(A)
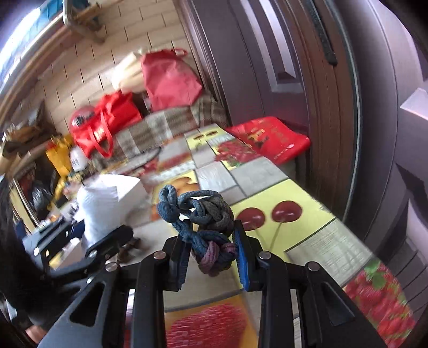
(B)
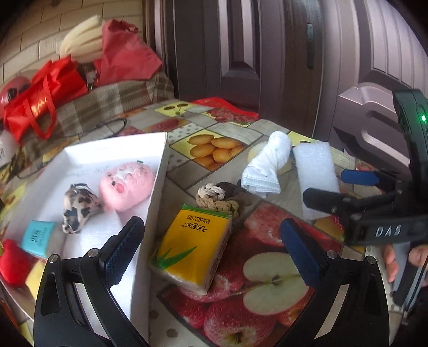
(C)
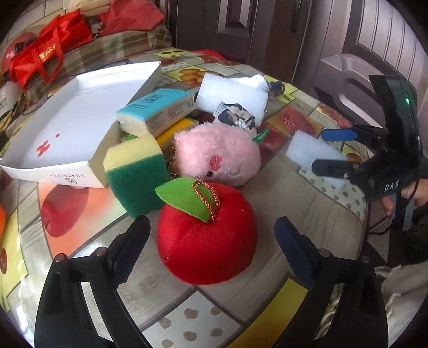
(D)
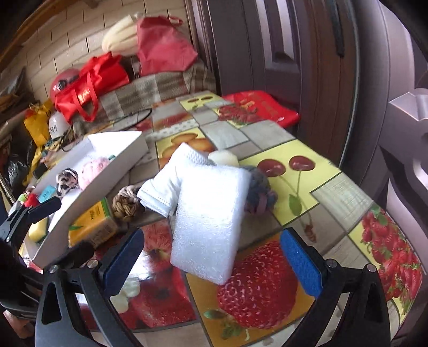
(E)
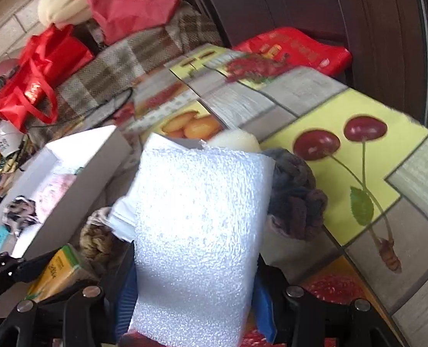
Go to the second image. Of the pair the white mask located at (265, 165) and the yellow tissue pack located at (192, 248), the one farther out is the white mask.
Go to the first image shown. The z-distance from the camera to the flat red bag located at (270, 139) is 574 mm.
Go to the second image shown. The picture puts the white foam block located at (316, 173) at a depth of 151 mm.
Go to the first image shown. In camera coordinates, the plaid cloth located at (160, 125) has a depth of 692 mm.
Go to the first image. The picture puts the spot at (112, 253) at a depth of 112 mm.
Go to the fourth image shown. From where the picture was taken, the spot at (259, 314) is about 90 mm away.
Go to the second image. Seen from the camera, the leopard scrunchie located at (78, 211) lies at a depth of 116 mm.
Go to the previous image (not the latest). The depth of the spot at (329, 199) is 151 mm.
